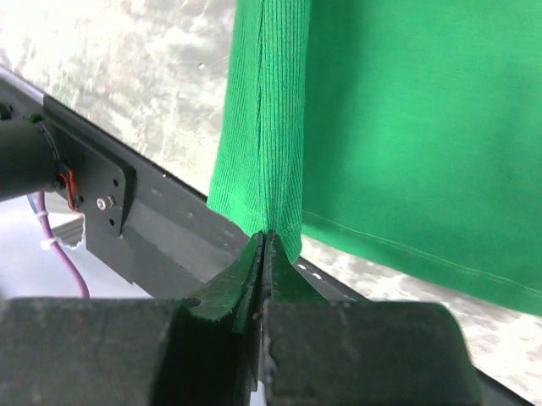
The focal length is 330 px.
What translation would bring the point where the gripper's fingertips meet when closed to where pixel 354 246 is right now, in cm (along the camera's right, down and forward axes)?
(4.7, 0.6, 3.3)

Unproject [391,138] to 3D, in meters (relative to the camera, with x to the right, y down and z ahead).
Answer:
(0.054, -0.030, 0.156)

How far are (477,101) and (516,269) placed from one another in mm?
79

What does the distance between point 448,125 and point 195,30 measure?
150 millimetres

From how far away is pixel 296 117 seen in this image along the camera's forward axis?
15.2 cm

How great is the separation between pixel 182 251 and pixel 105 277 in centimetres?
12.5

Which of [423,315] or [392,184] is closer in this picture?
[423,315]

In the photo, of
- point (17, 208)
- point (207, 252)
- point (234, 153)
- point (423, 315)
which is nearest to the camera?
point (423, 315)

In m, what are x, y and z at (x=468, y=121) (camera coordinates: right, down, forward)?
(0.081, -0.034, 0.141)

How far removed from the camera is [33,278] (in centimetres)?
41.8

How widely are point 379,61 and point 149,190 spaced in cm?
19.1

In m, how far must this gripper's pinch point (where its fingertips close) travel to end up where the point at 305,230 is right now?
0.047

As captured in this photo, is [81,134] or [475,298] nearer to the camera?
[475,298]

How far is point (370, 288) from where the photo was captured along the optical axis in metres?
0.195

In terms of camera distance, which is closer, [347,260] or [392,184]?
[392,184]

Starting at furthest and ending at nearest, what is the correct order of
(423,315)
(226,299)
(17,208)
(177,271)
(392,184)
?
(17,208) > (177,271) > (392,184) > (226,299) > (423,315)

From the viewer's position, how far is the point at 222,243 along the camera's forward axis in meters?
0.238

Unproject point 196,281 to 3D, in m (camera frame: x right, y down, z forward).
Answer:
(-0.064, 0.063, 0.261)

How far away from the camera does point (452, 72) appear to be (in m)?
0.138

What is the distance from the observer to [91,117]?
0.880ft

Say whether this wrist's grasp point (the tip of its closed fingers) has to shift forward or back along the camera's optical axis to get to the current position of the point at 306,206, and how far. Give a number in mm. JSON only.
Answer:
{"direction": "forward", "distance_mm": 36}

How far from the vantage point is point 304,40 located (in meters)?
0.146

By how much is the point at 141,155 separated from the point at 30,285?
31.5cm

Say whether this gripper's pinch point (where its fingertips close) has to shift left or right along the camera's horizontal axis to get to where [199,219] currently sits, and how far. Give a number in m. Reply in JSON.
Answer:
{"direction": "left", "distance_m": 0.052}

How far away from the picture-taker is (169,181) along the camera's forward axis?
9.67 inches

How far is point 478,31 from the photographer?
5.18 inches

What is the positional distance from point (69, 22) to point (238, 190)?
192mm
